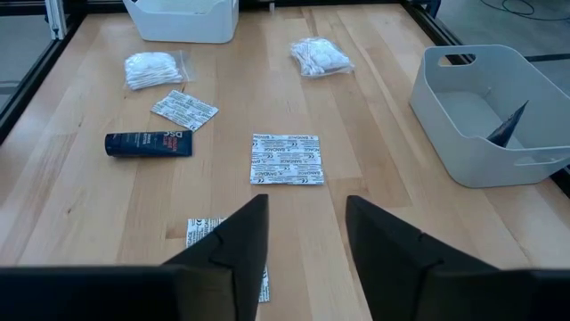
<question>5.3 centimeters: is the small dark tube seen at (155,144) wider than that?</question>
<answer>no</answer>
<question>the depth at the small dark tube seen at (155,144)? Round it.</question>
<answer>roughly 15 inches</answer>
